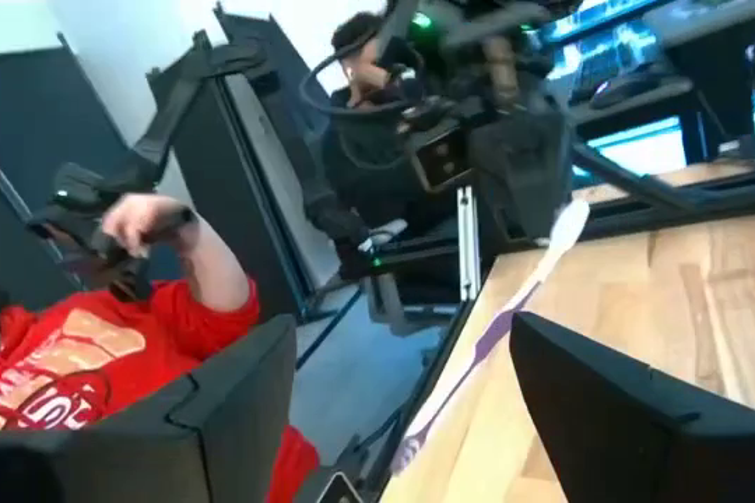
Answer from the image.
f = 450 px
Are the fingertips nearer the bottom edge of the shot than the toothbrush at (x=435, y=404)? No
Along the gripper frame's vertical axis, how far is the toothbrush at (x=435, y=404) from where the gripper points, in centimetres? Down 22.2 centimetres
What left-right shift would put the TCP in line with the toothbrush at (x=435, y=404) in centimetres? Right 5.0 centimetres
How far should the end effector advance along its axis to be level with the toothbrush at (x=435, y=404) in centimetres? 24.3 centimetres
